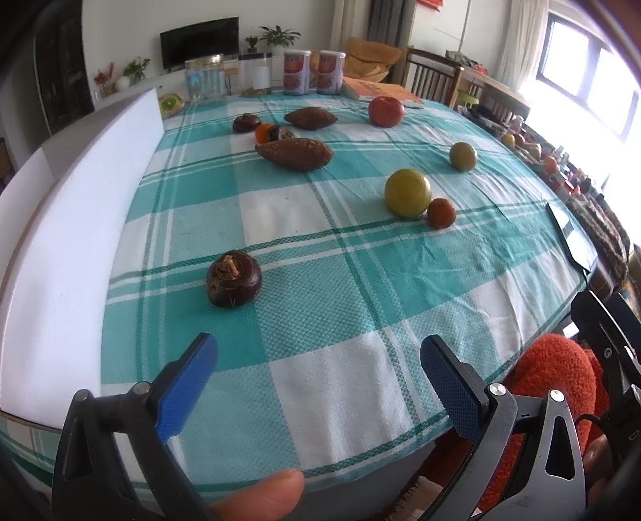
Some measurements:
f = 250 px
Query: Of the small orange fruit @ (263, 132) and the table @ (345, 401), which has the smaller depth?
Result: It's the table.
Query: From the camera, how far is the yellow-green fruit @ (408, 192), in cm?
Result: The camera is 22.0 centimetres from the yellow-green fruit @ (408, 192).
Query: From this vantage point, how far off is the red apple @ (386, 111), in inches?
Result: 14.5 inches or so.
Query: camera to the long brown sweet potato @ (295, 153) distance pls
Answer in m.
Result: Maybe 0.256 metres.
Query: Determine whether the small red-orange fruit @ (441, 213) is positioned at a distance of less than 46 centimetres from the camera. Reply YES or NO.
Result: YES
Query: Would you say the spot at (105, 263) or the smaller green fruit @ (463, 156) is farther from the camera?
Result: The smaller green fruit @ (463, 156) is deeper.
